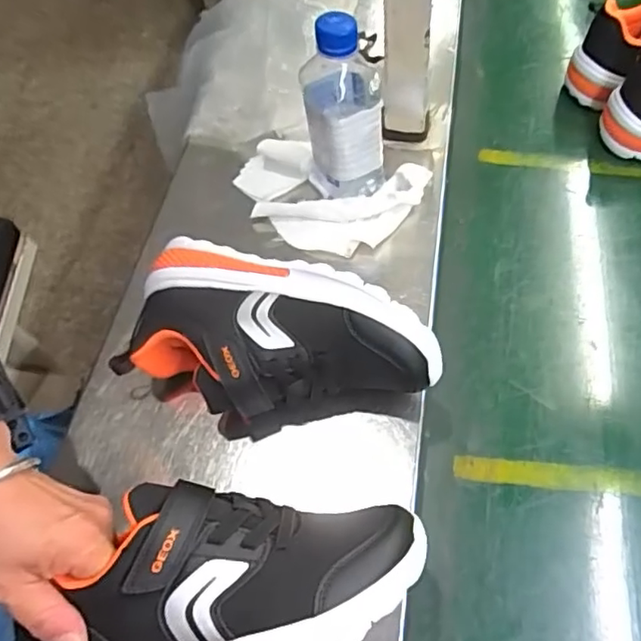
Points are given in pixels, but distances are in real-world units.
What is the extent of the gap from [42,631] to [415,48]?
1.646ft

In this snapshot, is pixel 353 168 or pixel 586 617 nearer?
pixel 586 617

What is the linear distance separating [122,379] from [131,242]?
1075 mm

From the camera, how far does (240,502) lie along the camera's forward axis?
0.355 meters

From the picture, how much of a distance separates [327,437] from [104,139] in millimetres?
1510

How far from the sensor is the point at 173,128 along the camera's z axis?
85.4 cm

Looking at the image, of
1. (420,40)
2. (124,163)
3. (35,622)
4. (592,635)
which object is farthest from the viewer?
(124,163)

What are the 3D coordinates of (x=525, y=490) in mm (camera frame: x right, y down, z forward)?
(158, 131, 424)

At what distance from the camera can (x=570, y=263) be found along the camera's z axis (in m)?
0.530

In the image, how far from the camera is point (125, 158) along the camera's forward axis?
169.8 cm

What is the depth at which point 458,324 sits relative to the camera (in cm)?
51.2

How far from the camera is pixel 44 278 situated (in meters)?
1.473

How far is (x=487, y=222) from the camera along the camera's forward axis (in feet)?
1.855

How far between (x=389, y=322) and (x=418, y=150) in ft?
0.882

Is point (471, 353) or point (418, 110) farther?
point (418, 110)

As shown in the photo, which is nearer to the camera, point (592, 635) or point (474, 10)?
point (592, 635)

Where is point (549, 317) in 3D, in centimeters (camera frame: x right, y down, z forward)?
(20.8, -0.3, 50.3)

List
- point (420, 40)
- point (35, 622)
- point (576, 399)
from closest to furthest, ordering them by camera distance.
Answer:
point (35, 622)
point (576, 399)
point (420, 40)

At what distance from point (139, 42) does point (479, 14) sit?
148.9 cm

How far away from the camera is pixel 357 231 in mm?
547

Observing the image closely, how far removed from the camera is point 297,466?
1.457 feet

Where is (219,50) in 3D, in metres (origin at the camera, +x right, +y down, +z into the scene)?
(-0.103, -0.291, 0.672)

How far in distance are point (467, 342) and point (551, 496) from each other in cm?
14.9
